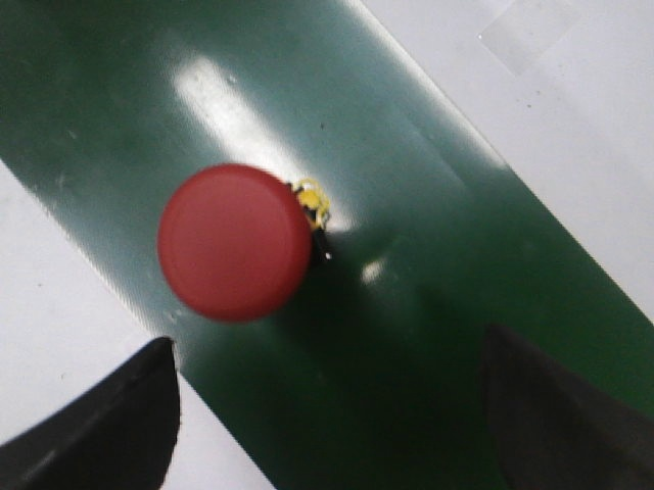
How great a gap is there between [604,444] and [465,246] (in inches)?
5.07

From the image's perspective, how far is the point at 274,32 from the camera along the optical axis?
0.201 m

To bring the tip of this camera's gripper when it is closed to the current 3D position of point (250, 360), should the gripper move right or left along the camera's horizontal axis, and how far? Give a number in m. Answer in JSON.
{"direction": "left", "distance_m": 0.031}

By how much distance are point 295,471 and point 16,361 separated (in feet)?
0.561

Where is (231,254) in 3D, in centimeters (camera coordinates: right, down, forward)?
(-2.3, 0.5, 12.7)

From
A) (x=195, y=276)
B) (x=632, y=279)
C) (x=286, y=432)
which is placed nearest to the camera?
(x=195, y=276)

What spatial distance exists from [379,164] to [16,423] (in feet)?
0.769

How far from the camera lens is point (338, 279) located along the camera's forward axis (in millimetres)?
196

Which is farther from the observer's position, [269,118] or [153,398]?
[269,118]

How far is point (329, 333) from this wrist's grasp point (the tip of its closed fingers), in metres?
0.079

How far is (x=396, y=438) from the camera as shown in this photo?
0.630 feet

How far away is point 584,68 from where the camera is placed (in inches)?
10.48

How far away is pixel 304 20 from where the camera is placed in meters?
0.201

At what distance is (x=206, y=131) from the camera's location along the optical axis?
20.0 centimetres

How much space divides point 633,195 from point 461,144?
127 millimetres

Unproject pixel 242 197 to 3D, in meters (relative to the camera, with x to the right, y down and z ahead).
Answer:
(-0.021, -0.009, 0.127)

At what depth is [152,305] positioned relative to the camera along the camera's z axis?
198 millimetres

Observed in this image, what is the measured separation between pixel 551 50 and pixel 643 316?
0.149 metres

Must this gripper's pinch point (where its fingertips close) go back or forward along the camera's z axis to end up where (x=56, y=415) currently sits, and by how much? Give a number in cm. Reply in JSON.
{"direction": "back", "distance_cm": 3.5}

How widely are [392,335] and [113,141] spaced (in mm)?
133

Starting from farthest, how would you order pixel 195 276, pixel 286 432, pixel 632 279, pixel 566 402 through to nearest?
1. pixel 632 279
2. pixel 286 432
3. pixel 195 276
4. pixel 566 402

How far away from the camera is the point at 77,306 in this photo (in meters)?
0.270

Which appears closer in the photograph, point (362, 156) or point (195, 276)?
point (195, 276)

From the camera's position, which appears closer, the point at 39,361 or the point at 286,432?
the point at 286,432

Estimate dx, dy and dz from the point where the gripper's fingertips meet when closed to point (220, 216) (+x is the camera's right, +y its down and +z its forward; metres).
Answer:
(-0.029, -0.036, 0.011)

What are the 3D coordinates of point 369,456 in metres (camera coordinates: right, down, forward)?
(0.017, 0.085, 0.192)

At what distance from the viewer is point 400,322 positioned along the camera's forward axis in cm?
19.4
